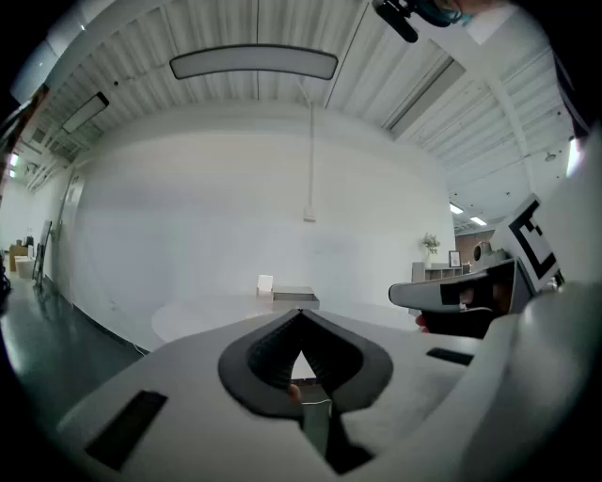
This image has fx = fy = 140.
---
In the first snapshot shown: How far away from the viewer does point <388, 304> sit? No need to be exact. 104 centimeters
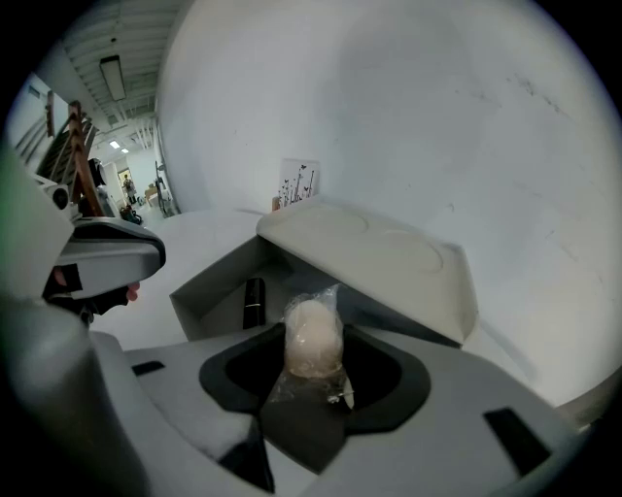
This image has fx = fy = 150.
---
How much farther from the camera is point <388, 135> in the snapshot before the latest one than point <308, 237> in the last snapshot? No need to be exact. 116 centimeters
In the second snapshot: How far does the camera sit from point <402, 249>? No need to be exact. 15 centimeters
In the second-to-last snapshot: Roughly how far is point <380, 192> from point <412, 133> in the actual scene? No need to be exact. 110 centimeters
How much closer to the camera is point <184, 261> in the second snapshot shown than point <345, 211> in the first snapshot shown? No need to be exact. 84 centimeters
